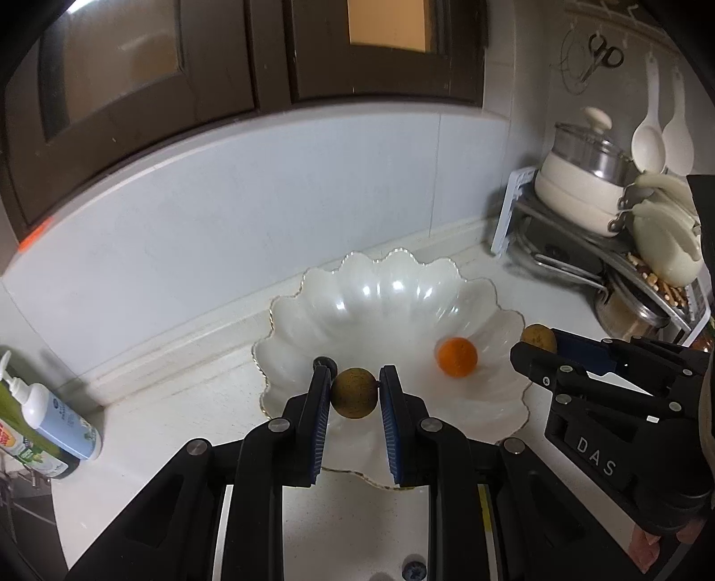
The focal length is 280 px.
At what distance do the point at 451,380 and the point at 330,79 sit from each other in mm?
392

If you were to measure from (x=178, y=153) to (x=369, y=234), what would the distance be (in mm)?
259

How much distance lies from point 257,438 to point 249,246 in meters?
0.258

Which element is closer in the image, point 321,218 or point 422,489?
point 422,489

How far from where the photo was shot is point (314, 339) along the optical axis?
0.324 m

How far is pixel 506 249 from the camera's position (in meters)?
0.465

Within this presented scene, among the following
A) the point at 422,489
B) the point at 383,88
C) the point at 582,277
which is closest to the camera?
the point at 422,489

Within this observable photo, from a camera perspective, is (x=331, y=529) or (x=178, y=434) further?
(x=178, y=434)

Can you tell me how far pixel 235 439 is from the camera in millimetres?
254

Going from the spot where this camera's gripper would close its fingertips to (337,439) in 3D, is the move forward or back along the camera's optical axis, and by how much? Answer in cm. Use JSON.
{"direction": "forward", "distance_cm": 10.4}

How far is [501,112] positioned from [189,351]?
2.074 ft

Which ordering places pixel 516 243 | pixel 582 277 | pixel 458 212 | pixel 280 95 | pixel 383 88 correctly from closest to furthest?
1. pixel 280 95
2. pixel 383 88
3. pixel 582 277
4. pixel 458 212
5. pixel 516 243

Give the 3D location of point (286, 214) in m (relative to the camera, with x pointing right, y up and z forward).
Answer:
(-0.076, 0.098, 0.286)

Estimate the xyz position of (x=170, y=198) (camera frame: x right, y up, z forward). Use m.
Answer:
(-0.176, 0.100, 0.205)

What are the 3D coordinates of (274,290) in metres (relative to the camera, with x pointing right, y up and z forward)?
(-0.102, 0.017, 0.338)

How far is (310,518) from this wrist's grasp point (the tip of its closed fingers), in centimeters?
18.4

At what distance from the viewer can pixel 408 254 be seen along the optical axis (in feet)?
1.176

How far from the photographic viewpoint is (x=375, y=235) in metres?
0.372

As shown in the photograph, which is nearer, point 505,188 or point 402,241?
point 402,241

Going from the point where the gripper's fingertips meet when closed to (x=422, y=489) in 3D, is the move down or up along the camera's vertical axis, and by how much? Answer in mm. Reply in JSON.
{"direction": "down", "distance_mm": 143}

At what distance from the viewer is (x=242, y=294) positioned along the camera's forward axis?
0.320 metres

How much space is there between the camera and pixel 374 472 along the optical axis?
186 mm

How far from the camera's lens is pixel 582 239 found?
0.950ft

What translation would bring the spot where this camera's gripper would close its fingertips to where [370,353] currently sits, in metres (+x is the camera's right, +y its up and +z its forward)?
(0.019, -0.025, 0.193)

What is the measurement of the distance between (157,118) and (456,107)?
43.2cm

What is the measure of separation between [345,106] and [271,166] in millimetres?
131

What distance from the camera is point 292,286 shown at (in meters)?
0.346
